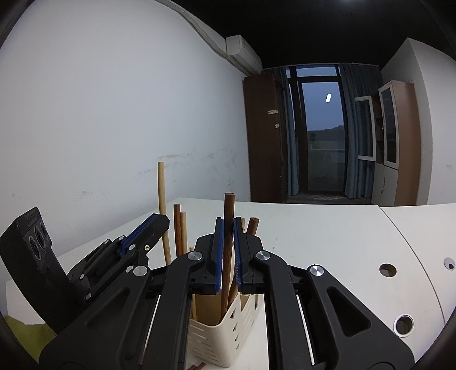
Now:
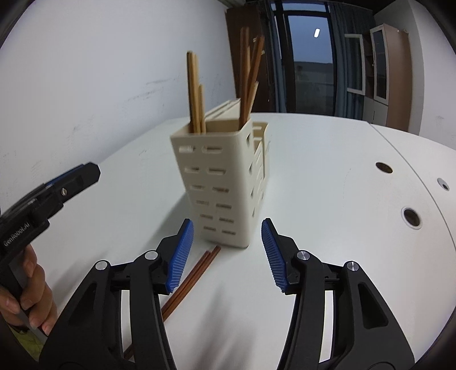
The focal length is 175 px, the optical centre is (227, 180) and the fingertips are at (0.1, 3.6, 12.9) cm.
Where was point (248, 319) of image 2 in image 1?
out of view
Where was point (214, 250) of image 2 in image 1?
[200, 364]
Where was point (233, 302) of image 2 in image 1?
out of view
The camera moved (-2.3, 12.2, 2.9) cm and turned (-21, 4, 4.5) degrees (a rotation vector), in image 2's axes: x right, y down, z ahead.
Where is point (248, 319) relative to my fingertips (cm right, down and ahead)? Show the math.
In image 1: out of view, so can't triangulate
Depth ≈ 13.5 cm
Right of the camera ≈ 2.1 cm
Down from the camera ≈ 14.1 cm
From the fingertips = (right, down, depth) − fingertips = (2.1, 14.1, 13.5) − (0.1, 3.6, 12.9) = (2.0, 10.5, 0.6) cm
Is that point where the fingertips would close? no
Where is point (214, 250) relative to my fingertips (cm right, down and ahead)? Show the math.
In image 1: (200, 364)
Lens distortion: too large to triangulate
Depth ≈ 21.1 cm
Right of the camera ≈ -1.6 cm
Down from the camera ≈ 8.9 cm
From the fingertips = (right, down, depth) − fingertips = (-1.6, 8.9, 21.1) − (0.1, 3.6, 12.9) = (-1.7, 5.3, 8.2) cm
Is that point where the fingertips would close? no
